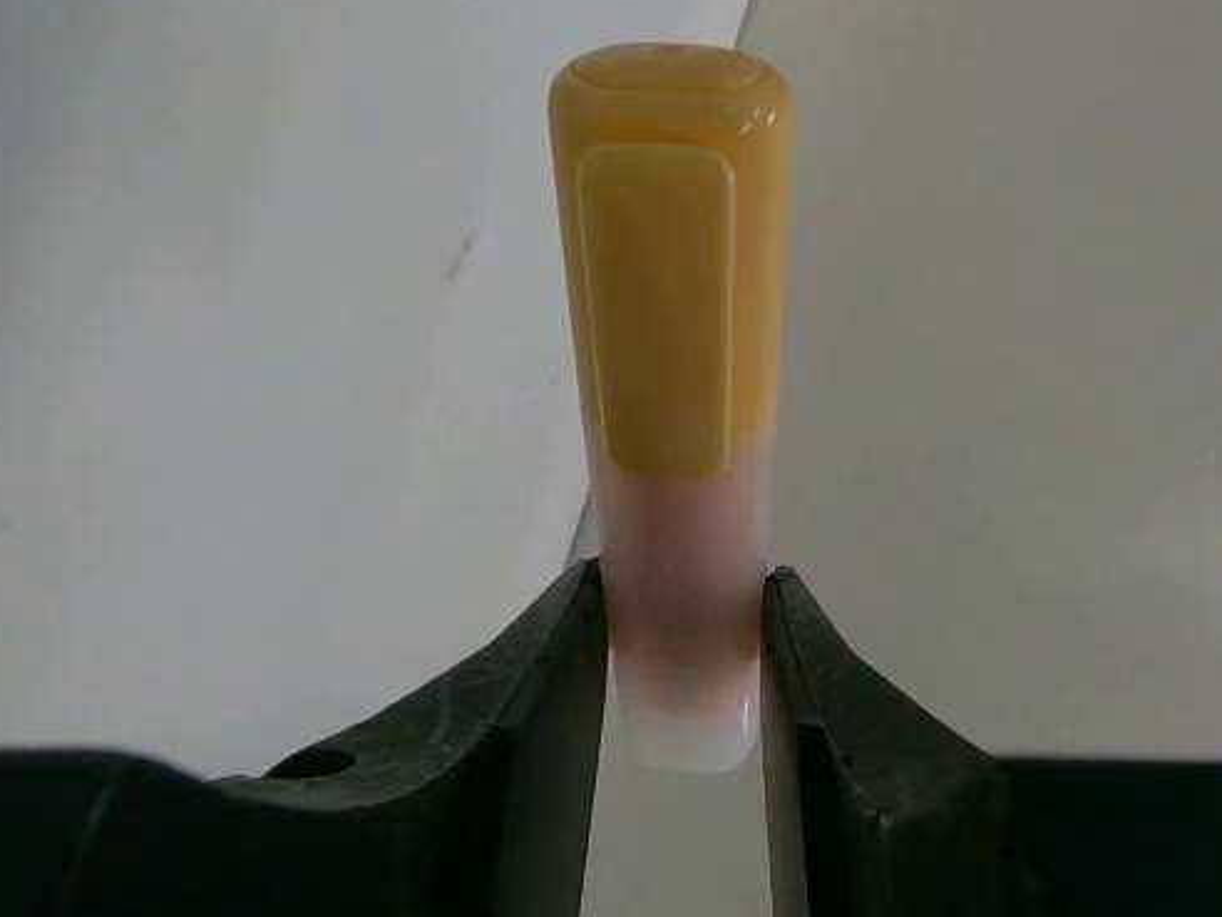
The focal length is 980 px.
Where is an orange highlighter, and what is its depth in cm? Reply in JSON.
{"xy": [674, 135], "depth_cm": 8.9}
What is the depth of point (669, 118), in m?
0.09
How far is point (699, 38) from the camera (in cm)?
66.0
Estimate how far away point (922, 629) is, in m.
0.69
